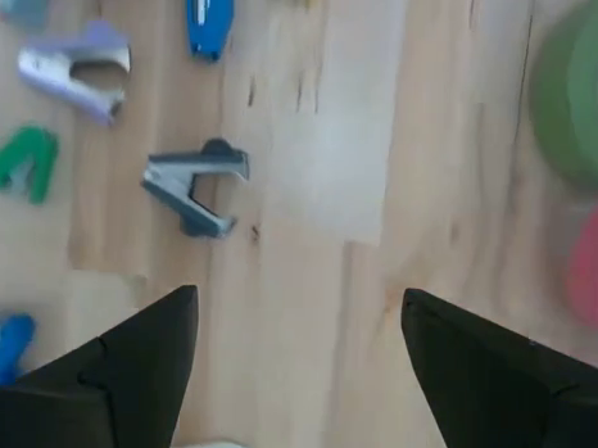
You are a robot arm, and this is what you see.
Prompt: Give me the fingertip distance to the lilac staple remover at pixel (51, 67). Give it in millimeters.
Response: 183 millimeters.

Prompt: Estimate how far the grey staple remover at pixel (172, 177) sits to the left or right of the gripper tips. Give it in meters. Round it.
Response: 0.06 meters to the left.

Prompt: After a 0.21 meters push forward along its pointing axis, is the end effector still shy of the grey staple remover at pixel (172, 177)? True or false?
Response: False.

